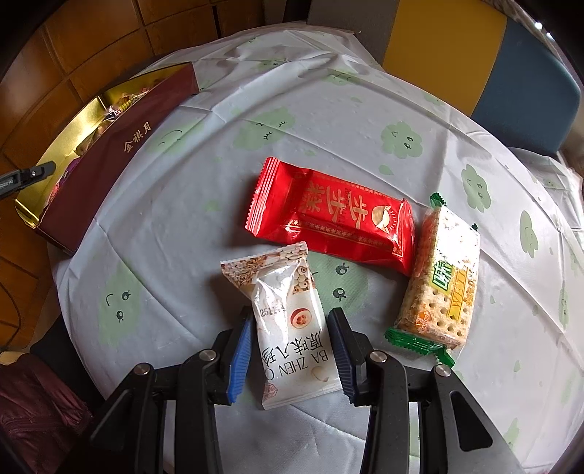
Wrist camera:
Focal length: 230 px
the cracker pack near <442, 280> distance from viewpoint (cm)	10.9
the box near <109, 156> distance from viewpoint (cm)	14.8
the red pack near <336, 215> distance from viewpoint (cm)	13.0
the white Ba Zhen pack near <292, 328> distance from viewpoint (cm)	10.8
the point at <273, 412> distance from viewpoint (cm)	10.0
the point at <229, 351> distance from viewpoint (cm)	8.0
